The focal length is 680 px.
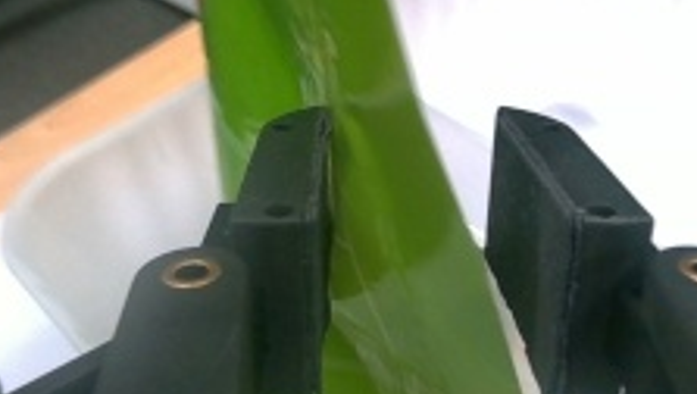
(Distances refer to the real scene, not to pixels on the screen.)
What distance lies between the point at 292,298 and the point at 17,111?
60.07 inches

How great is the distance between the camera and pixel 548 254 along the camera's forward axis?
0.281ft

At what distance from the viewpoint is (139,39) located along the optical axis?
1588 mm

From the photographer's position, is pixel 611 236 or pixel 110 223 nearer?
pixel 611 236

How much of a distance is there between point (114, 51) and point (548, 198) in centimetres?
161.4

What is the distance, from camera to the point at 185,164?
18.7cm

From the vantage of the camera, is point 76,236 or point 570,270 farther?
point 76,236

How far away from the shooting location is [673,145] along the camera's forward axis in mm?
283

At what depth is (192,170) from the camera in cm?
18.8

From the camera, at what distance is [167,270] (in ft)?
0.246

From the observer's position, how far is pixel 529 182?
0.092m

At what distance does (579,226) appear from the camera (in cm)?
7.8

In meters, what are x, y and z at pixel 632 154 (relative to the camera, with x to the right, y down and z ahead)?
(0.120, -0.018, 0.281)

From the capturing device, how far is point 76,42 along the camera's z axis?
1.600 metres

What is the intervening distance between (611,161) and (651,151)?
0.019 meters

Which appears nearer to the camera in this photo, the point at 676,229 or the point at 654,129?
the point at 676,229

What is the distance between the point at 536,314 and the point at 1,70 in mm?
1683

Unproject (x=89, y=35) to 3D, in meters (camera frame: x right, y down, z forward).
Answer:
(-0.613, -0.382, 1.617)

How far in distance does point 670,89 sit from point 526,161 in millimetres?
201

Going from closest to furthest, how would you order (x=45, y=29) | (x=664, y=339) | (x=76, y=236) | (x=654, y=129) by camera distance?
(x=664, y=339) < (x=76, y=236) < (x=654, y=129) < (x=45, y=29)

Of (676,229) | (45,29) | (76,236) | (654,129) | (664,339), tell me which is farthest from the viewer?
(45,29)

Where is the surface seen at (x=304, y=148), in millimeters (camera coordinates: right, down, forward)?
(-6, -7, 95)

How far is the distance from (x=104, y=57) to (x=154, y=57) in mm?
1261
